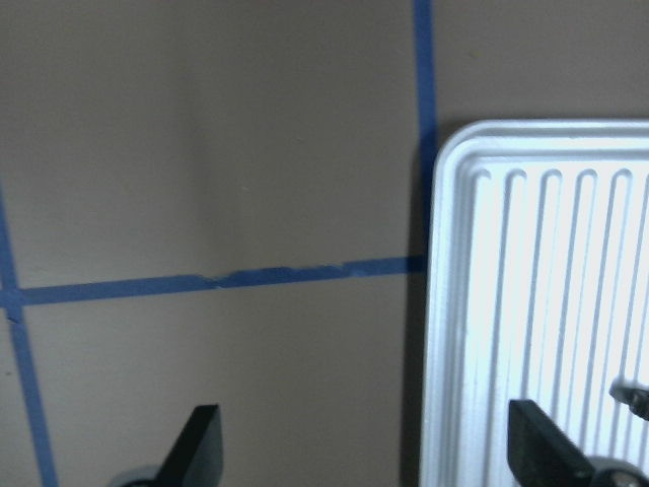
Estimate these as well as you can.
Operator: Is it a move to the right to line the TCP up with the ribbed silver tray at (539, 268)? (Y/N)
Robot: Y
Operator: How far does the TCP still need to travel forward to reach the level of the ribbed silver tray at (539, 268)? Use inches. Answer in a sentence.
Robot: Counting only the direction the gripper points, the ribbed silver tray at (539, 268) is ahead of the jaw tips by 4.4in.
